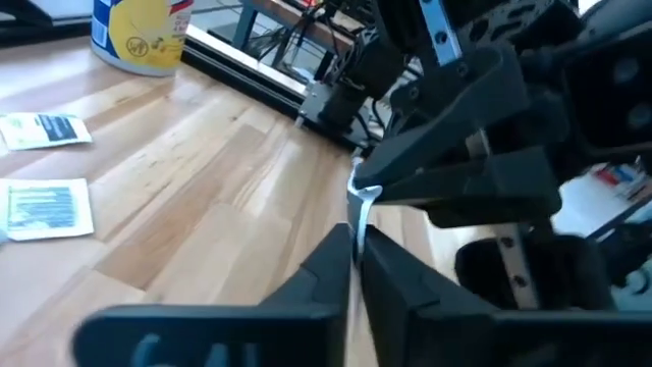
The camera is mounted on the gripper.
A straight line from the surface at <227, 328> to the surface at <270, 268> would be 0.264 metres long.
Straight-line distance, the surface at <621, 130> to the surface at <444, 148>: 0.080 metres.
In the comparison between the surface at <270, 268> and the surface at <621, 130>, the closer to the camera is the surface at <621, 130>.
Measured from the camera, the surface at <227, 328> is 0.034 metres away.
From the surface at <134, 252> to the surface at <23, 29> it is 0.311 metres.
